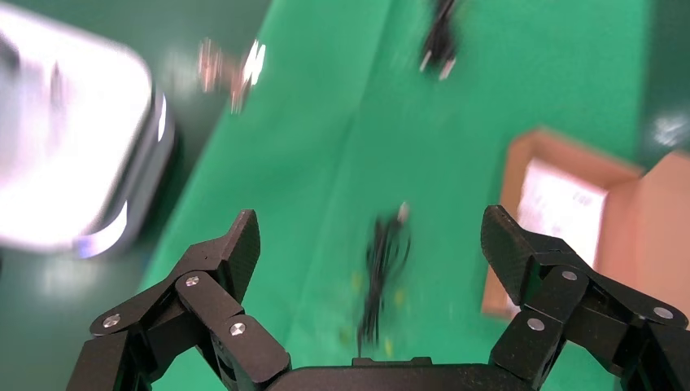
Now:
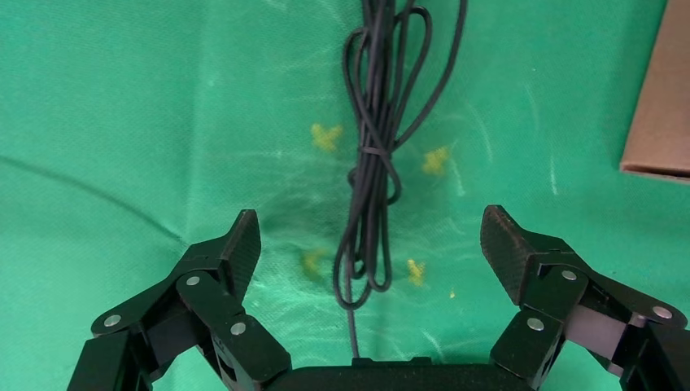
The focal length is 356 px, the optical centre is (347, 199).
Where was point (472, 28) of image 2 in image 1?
[421, 236]
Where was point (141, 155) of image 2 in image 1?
[295, 268]
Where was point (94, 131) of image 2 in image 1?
[282, 257]
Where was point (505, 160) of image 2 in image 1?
[435, 289]
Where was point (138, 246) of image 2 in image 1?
[285, 304]
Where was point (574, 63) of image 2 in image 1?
[463, 253]
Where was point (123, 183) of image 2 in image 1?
[286, 278]
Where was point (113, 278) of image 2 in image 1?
[272, 316]
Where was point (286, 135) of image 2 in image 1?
[348, 268]
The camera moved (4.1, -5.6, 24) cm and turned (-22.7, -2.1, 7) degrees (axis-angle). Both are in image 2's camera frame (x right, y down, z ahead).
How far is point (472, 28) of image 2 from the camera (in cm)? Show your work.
Same point in image 1: (421, 236)
Lens distortion: small
Without the rotation = (421, 236) rotated by (22.7, 2.1, -7) degrees = (434, 81)
Parallax in y = 81 - 28 = 53 px
Pixels from centre = 81 - 199 = -118 px
Depth = (focal length · move down - pixels from centre · move ahead) / parallax = (356 · (-5.6) - (-118) · 24) / 53 = (-1993.6 - (-2832)) / 53 = 838.4 / 53 = 15.8 cm
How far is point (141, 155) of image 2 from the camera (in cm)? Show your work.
Same point in image 1: (295, 268)
Lens distortion: small
Without the rotation = (295, 268) rotated by (22.7, 2.1, -7) degrees = (308, 130)
Parallax in x = 308 - 141 = 167 px
Pixels from centre = 308 - 347 = -39 px
Depth = (focal length · move right - pixels from centre · move ahead) / parallax = (356 · 4.1 - (-39) · 24) / 167 = (1459.6 - (-936)) / 167 = 2395.6 / 167 = 14.3 cm
